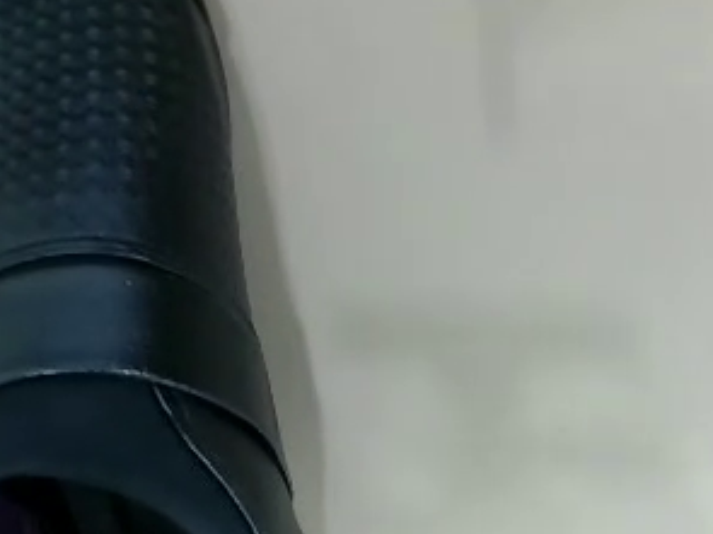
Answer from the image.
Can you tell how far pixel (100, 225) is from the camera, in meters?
0.160 meters

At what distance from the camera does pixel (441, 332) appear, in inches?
9.4 inches

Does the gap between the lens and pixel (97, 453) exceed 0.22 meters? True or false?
false

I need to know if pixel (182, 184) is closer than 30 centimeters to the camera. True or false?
true

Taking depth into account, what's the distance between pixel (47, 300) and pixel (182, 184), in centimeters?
3.9 centimeters

